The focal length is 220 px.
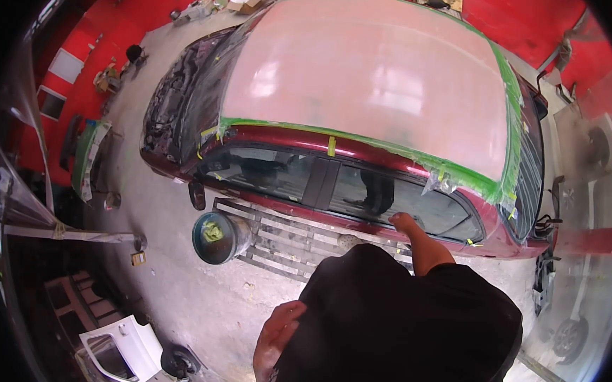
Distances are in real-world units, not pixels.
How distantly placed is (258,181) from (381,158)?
1.083 meters

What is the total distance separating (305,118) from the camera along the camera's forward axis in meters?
0.799

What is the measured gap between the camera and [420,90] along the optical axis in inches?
27.59

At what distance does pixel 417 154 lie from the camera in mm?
711

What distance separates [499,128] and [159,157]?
2.618 m

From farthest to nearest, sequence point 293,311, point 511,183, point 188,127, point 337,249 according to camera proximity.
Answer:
point 188,127 → point 337,249 → point 511,183 → point 293,311

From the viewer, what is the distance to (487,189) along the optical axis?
2.156 ft

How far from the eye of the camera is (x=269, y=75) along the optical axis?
2.825ft

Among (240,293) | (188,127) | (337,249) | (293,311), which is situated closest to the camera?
(293,311)

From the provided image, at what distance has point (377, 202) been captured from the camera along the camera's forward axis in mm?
1223

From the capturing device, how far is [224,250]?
1.227 metres

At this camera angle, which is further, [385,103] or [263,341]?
[385,103]

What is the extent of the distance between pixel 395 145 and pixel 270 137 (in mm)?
485

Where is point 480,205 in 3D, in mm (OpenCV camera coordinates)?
(735, 53, 699)

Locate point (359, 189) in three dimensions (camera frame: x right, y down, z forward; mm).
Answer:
(988, -29, 3951)

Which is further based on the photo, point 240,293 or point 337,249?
point 240,293

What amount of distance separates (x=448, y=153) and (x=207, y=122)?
116.5 centimetres

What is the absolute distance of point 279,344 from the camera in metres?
0.290

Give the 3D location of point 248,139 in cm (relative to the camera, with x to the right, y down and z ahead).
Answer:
(-24.6, -22.2, 89.7)

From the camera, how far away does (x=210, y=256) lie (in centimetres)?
120.7

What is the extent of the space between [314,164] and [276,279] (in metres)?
1.775

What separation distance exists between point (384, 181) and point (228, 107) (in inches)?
34.12

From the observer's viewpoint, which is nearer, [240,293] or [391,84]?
[391,84]
